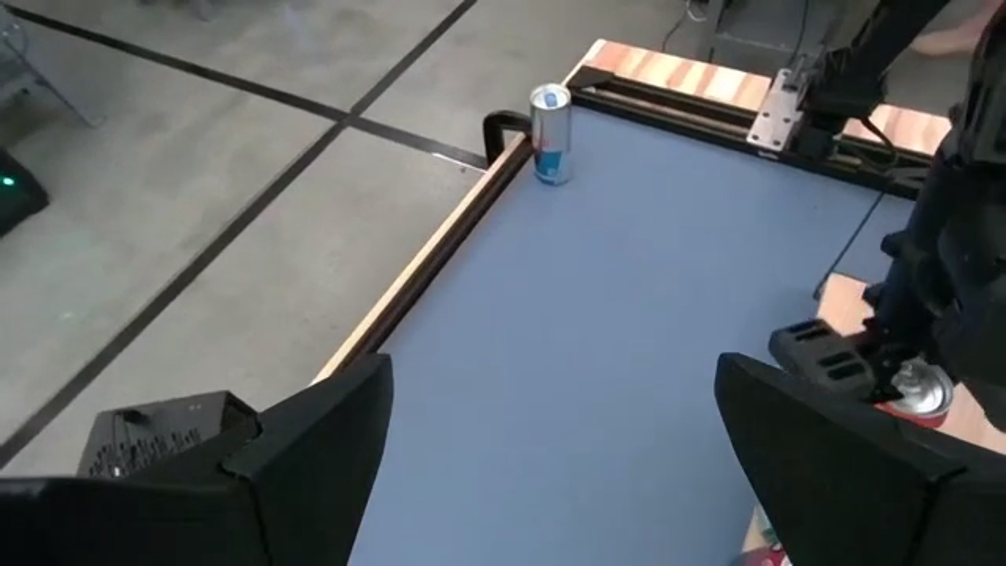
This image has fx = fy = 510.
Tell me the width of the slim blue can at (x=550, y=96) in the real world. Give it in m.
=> 0.053 m
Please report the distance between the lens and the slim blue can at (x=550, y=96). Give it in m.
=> 0.660 m
